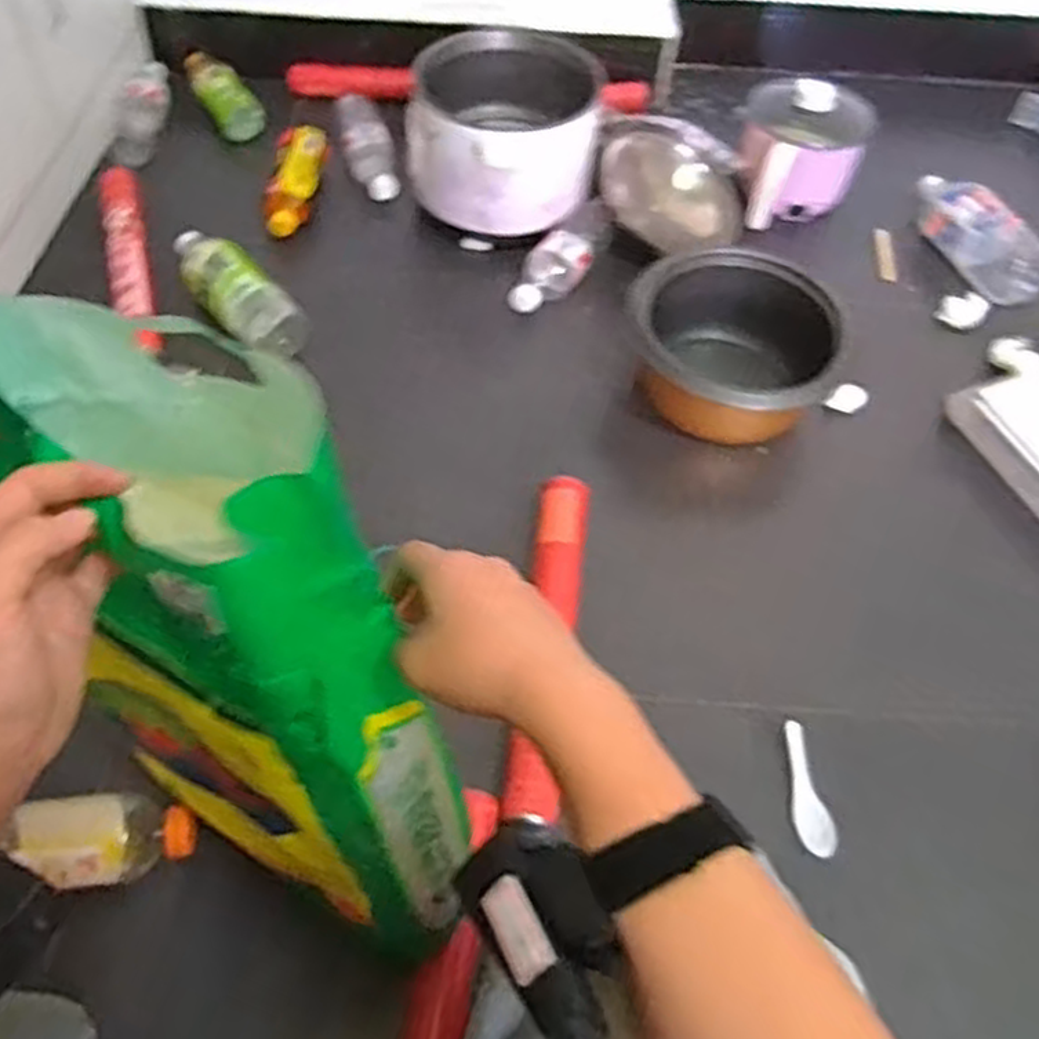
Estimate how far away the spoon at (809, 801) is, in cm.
87.2
